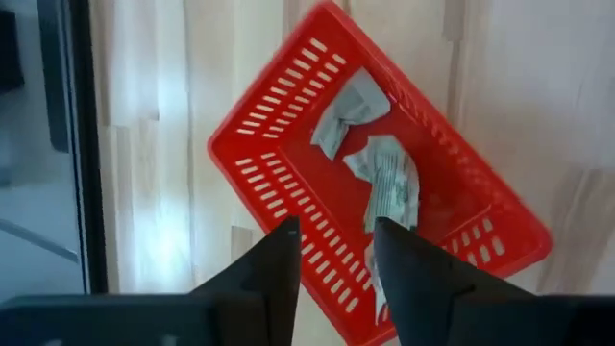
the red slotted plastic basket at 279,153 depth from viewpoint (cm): 23.2
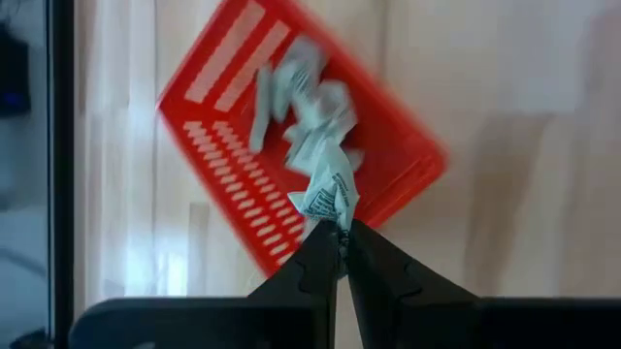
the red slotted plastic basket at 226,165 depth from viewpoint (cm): 21.1
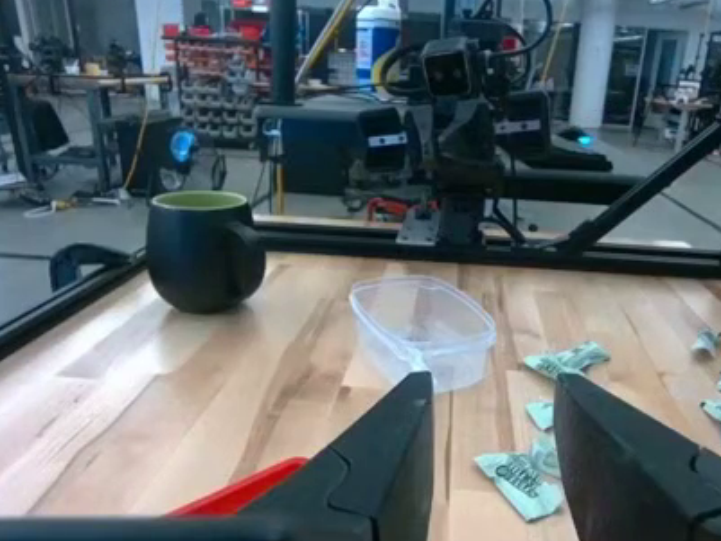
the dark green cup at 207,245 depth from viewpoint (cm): 54.0
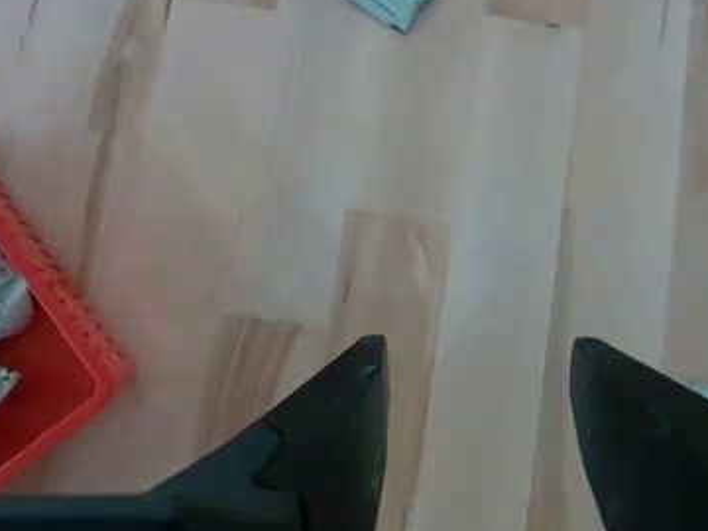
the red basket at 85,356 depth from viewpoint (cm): 20.4
